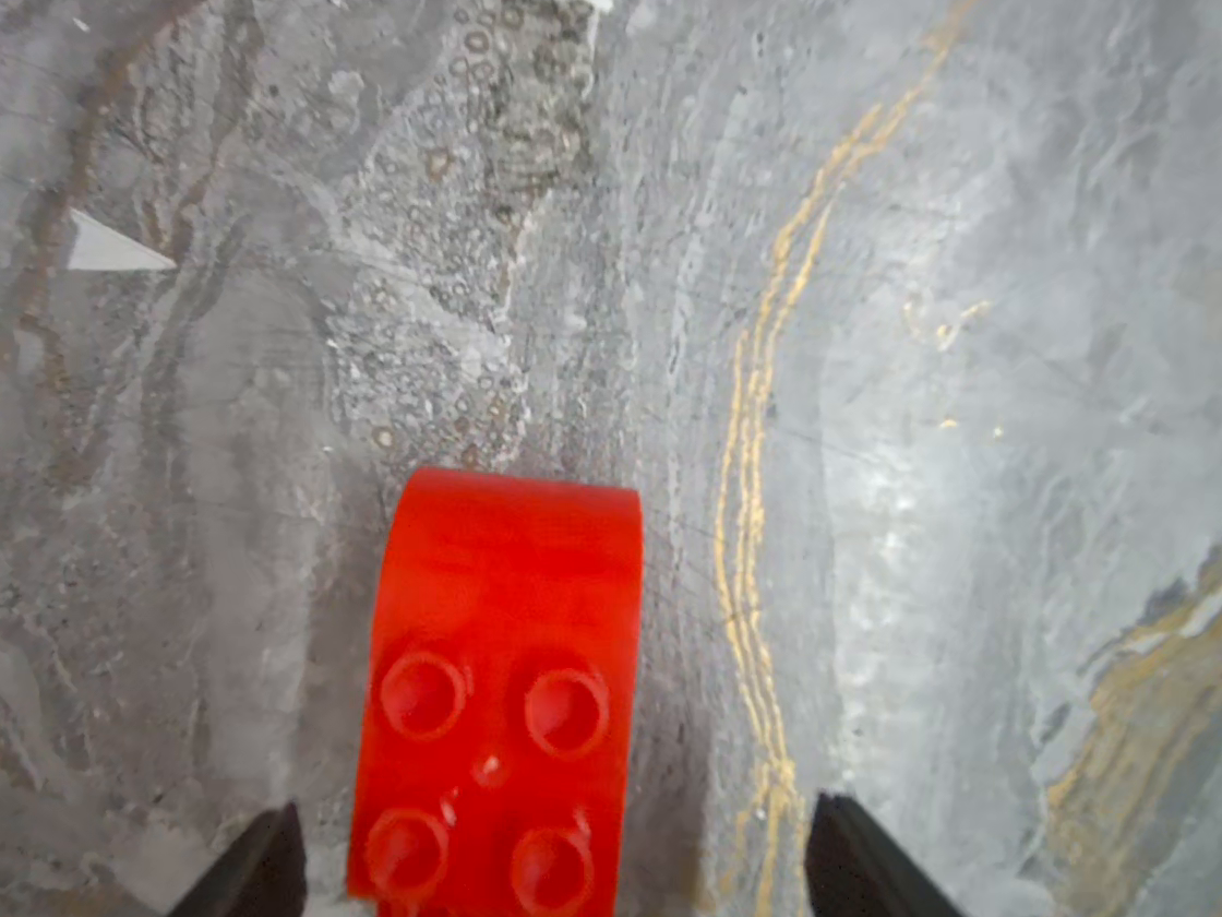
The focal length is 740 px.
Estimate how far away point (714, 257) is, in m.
0.125
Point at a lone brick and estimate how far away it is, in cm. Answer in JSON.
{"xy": [502, 711], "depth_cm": 8.5}
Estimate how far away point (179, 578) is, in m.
0.124
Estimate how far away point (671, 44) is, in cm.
12.8
